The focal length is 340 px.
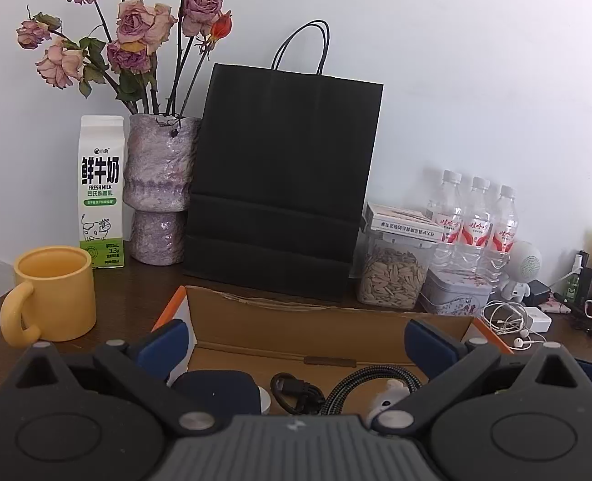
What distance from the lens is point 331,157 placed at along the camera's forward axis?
0.462m

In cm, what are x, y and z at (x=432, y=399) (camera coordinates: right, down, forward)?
(3.0, 3.5, 6.5)

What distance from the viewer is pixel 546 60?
485 mm

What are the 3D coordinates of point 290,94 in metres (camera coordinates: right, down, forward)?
(-0.008, -0.207, 0.452)

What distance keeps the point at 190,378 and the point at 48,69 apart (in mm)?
426

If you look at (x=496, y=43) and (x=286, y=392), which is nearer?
(x=286, y=392)

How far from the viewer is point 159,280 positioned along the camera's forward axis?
47.7cm

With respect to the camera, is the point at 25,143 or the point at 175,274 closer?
the point at 175,274

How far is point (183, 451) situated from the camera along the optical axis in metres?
0.049

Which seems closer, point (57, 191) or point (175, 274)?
point (175, 274)

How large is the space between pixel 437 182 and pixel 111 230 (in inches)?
21.84

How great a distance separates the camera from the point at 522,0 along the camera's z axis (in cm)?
45.0

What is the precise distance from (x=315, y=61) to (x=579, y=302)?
74.2cm

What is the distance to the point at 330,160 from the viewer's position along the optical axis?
0.463 metres

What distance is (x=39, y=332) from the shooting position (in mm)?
269

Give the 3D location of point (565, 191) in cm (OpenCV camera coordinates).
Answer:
(58.3, -10.5, 55.8)

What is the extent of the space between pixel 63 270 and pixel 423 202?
0.575 meters

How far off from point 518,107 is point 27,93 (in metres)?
1.058

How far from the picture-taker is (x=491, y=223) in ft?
1.799

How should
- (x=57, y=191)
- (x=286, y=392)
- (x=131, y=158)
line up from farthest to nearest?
(x=57, y=191)
(x=131, y=158)
(x=286, y=392)

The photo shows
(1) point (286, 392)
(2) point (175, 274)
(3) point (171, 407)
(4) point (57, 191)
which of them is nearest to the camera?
(3) point (171, 407)

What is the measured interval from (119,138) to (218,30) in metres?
0.223

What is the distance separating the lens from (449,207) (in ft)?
1.813
